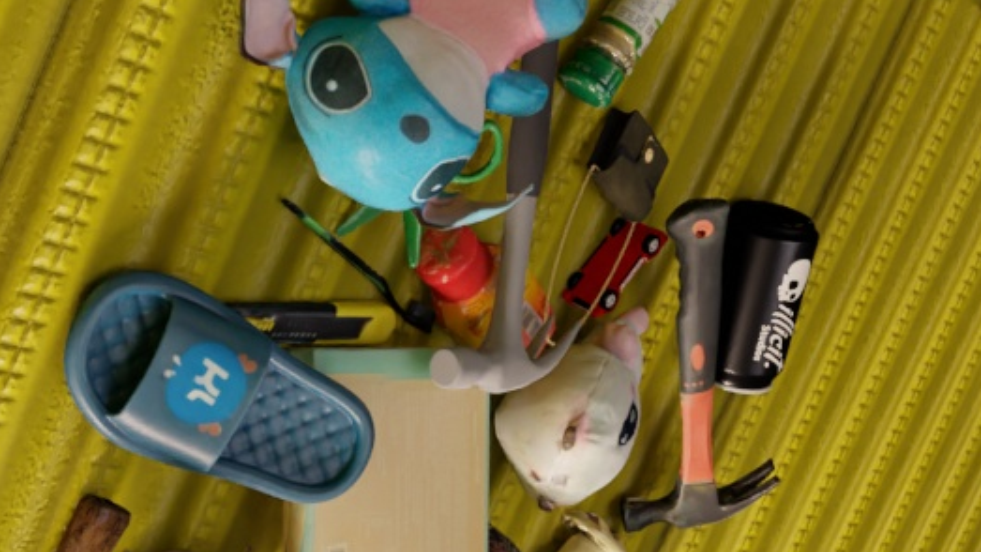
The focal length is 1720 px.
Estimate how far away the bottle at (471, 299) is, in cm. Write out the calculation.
Opposite edges: (426, 289), (546, 289)
Physical size ≈ 8.4 cm
Size in pixels = 546 - 426 = 120 px
Distance from the camera = focal length · physical size / size in pixels = 1720 · 8.4 / 120 = 120.4 cm
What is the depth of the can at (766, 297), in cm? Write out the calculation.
Opposite edges: (775, 203), (751, 394)
Physical size ≈ 15.9 cm
Size in pixels = √((775 - 751)² + (394 - 203)²) = 193 px
Distance from the camera = focal length · physical size / size in pixels = 1720 · 15.9 / 193 = 141.7 cm
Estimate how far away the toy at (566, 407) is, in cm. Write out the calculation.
Opposite edges: (494, 433), (648, 318)
Physical size ≈ 14.5 cm
Size in pixels = √((648 - 494)² + (433 - 318)²) = 192 px
Distance from the camera = focal length · physical size / size in pixels = 1720 · 14.5 / 192 = 129.9 cm
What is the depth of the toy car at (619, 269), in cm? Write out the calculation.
Opposite edges: (647, 224), (577, 309)
Physical size ≈ 8.3 cm
Size in pixels = √((647 - 577)² + (309 - 224)²) = 110 px
Distance from the camera = focal length · physical size / size in pixels = 1720 · 8.3 / 110 = 129.8 cm
